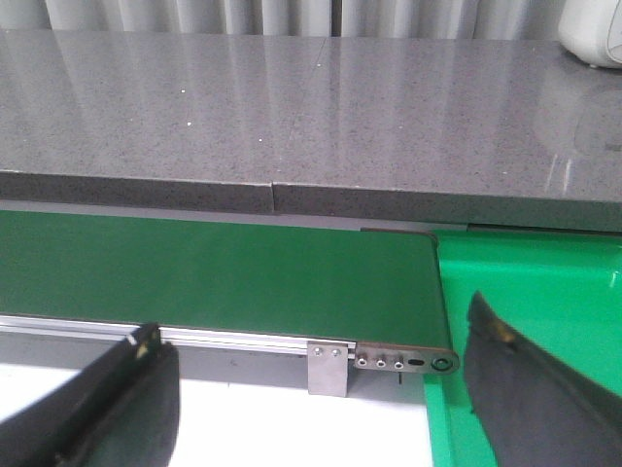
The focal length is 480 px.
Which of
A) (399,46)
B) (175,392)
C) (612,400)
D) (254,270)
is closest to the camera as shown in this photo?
(612,400)

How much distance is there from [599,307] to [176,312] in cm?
42.9

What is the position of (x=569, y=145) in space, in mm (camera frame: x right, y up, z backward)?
(331, 97, -611)

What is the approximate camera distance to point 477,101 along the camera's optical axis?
2.419 ft

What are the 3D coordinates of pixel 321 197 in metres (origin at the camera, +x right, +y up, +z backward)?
(0.015, 0.028, -0.545)

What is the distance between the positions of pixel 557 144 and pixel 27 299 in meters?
0.619

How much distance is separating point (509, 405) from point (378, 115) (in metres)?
0.641

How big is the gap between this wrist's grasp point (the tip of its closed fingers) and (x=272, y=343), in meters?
0.287

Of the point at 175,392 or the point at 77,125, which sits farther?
the point at 77,125

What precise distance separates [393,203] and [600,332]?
24.0cm

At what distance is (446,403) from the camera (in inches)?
16.40

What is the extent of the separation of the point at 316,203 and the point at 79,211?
11.49 inches

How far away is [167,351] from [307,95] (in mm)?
698

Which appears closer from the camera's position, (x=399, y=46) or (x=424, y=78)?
(x=424, y=78)

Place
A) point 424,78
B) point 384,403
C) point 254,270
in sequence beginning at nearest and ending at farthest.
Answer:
point 384,403, point 254,270, point 424,78

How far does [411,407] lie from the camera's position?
41.6 centimetres

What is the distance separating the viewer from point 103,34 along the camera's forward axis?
1.088 m

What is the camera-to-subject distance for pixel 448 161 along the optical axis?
0.579 m

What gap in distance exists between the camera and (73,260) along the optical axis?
470 millimetres

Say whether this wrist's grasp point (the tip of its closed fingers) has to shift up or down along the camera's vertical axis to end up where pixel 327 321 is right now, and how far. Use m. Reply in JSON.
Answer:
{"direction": "down", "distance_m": 0.052}

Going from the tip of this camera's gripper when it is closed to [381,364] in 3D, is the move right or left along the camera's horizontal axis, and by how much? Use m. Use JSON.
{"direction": "right", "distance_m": 0.056}

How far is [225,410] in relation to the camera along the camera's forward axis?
0.417 m

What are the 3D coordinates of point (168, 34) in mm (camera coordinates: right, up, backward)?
(-313, 422, -1085)

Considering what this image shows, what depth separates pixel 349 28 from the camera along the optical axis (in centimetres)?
107.3

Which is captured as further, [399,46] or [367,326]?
[399,46]

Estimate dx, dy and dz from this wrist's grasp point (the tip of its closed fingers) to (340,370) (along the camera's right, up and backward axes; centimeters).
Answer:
(2.5, -9.2, -28.5)

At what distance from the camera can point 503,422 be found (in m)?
0.095
